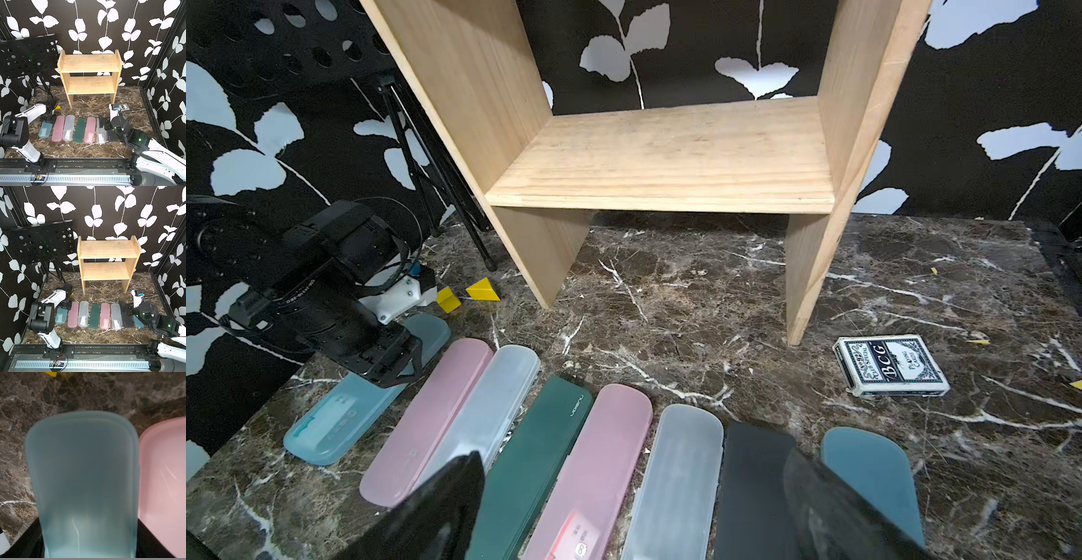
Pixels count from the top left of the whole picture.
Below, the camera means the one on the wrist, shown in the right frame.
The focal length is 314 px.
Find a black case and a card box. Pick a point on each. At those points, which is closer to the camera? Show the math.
Black case: at (750, 485), depth ≈ 31.2 cm
Card box: at (891, 365), depth ≈ 36.3 cm
Comparison: 31.2 < 36.3
Closer to the camera: black case
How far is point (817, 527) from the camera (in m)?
0.080
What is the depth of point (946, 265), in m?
0.453
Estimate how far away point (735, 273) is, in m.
0.513
